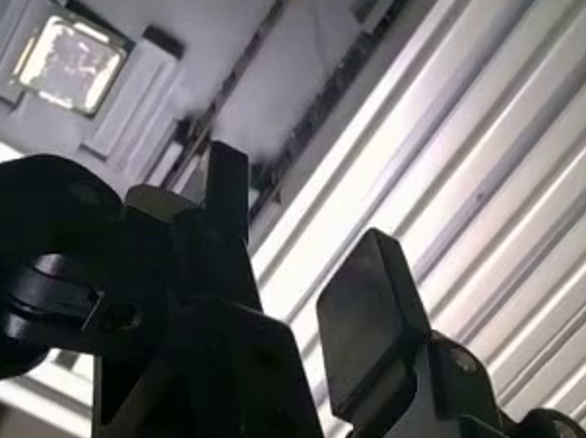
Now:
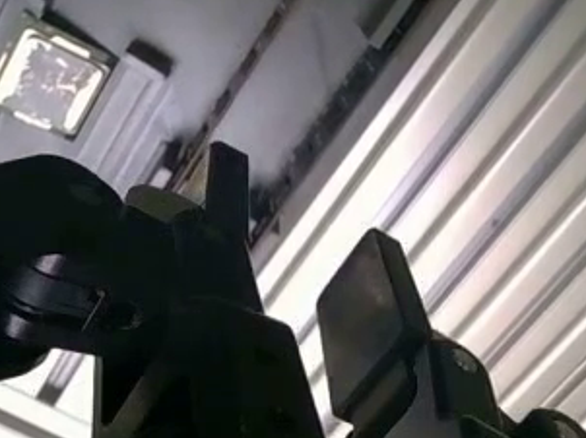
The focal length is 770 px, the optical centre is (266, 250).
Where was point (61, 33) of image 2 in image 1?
[83, 20]
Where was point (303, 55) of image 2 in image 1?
[302, 39]
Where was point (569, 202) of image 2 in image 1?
[546, 177]
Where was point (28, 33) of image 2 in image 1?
[53, 20]
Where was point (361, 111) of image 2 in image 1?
[355, 92]
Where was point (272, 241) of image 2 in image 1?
[274, 210]
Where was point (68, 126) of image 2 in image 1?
[88, 106]
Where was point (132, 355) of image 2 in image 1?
on the gripper
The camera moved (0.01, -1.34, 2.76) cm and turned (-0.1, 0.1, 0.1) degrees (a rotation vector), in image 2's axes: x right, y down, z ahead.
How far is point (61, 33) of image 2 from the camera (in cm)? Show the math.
Match in image 1: (83, 20)
Lens distortion: small
With the camera's turn undone = (83, 20) rotated by (0.1, -0.1, -0.1) degrees = (81, 19)
Shift in x = 81 - 61 = 20 px
Pixels from centre = 81 - 266 = -185 px
Depth = (focal length × move right - pixels from centre × move ahead) / shift = (770 × 0.01 - (-185) × 2.76) / 20 = (7.7 - (-510.6)) / 20 = 518.3 / 20 = 25.9 cm
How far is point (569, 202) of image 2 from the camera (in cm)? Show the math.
Match in image 1: (546, 177)
Lens distortion: small
With the camera's turn undone = (546, 177) rotated by (0.1, -0.1, -0.1) degrees = (544, 175)
Shift in y = 175 - 202 = -27 px
Pixels from centre = 175 - 250 = -75 px
Depth = (focal length × move down - pixels from centre × move ahead) / shift = (770 × (-1.34) - (-75) × 2.76) / (-27) = (-1031.8 - (-207)) / (-27) = -824.8 / (-27) = 30.5 cm
